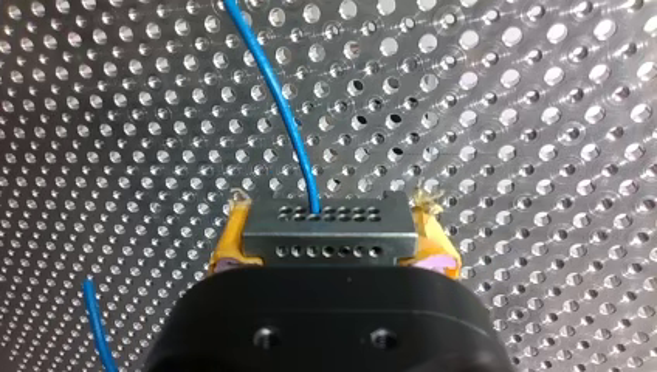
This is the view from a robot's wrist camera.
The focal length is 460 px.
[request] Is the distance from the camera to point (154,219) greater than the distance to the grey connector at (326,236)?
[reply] Yes
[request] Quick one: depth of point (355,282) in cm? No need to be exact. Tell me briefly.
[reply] Point (355,282) sits 8 cm from the camera.
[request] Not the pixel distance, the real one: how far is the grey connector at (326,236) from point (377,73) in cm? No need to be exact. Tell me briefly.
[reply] The grey connector at (326,236) and point (377,73) sit about 16 cm from each other.
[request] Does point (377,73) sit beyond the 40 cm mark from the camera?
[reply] No
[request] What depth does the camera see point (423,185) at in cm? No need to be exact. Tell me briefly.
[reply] The depth of point (423,185) is 28 cm.
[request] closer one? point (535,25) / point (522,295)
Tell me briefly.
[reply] Comparing how far point (535,25) and point (522,295) are from the camera, the nearer is point (535,25).
